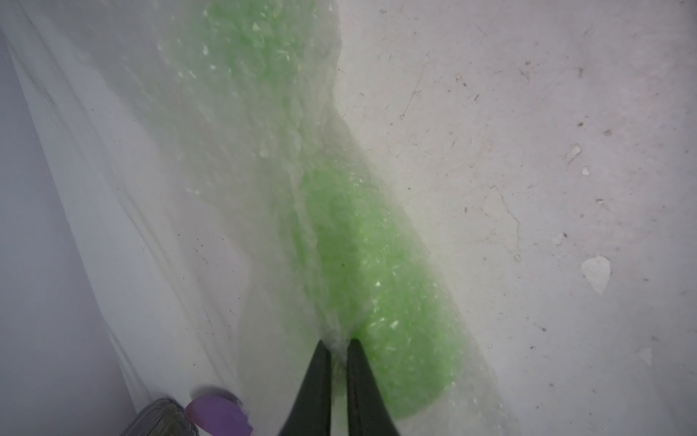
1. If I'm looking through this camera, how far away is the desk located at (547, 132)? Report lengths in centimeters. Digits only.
11.5
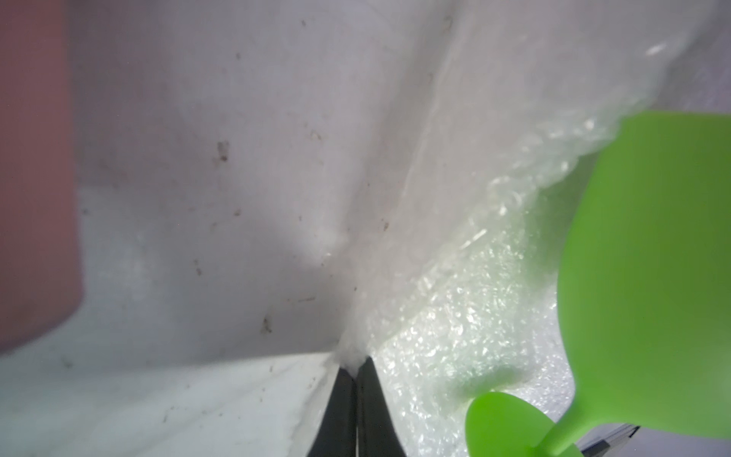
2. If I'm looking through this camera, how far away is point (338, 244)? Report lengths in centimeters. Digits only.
8.2
